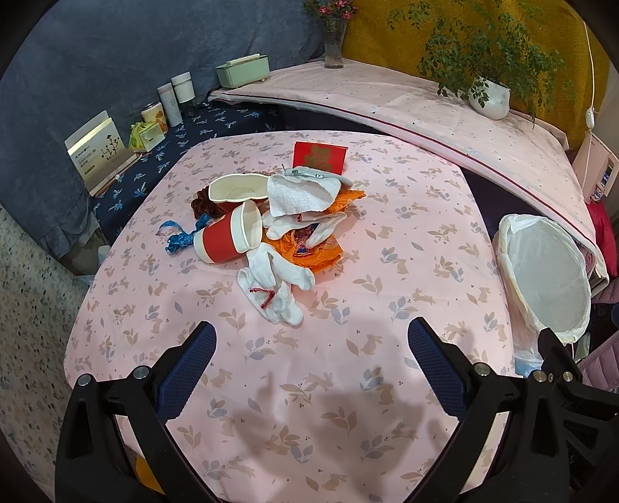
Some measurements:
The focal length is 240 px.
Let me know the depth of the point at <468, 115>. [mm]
Estimated at 535 mm.
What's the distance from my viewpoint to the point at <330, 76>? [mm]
The camera is 786 mm from the point at <330, 76>.
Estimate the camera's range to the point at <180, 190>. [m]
Estimated at 0.437 m.
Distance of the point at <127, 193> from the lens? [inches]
19.9 in, roughly.
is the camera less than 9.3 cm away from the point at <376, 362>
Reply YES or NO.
NO
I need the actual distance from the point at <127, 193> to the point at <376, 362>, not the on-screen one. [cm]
Straight line: 70.1 cm.
